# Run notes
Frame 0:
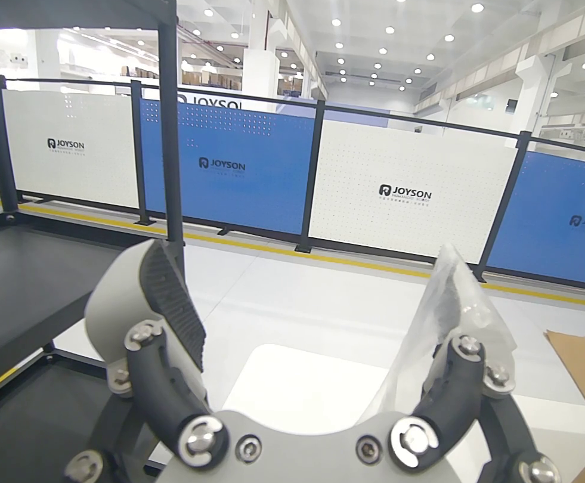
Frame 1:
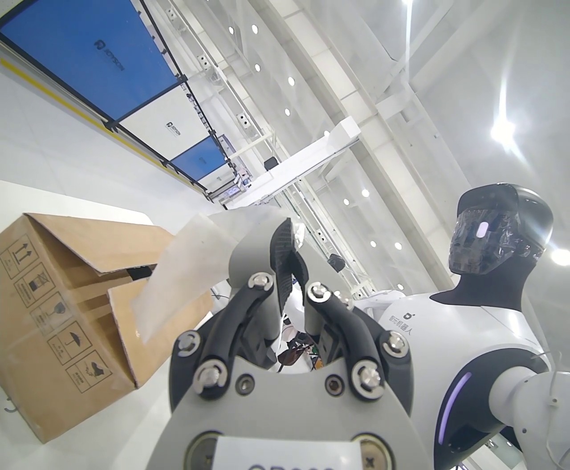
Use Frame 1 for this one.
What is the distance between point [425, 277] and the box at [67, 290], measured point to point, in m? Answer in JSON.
{"result_m": 6.49}

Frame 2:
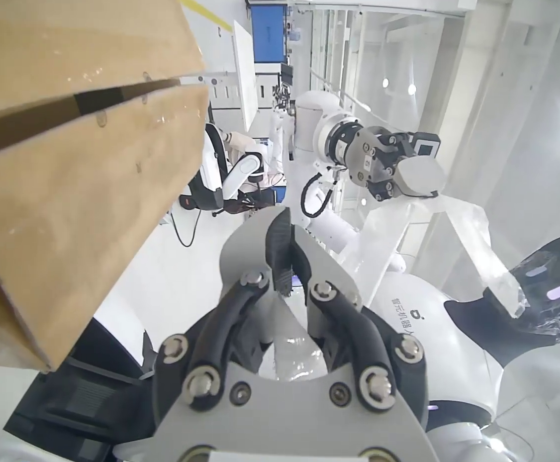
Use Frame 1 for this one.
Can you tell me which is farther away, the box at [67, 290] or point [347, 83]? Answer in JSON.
{"result": "point [347, 83]"}

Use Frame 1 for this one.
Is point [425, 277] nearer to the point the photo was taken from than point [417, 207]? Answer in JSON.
{"result": false}

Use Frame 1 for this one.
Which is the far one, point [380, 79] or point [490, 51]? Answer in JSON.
{"result": "point [380, 79]"}

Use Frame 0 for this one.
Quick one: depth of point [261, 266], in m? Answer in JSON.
{"result_m": 2.09}

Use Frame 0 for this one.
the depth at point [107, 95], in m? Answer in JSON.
{"result_m": 2.32}

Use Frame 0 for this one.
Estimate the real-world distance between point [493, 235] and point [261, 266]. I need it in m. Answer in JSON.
{"result_m": 1.80}

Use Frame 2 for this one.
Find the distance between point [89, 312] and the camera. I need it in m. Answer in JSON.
{"result_m": 0.15}

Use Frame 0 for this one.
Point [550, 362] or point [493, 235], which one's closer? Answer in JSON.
{"result": "point [550, 362]"}

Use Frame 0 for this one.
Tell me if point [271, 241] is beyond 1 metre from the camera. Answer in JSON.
{"result": true}

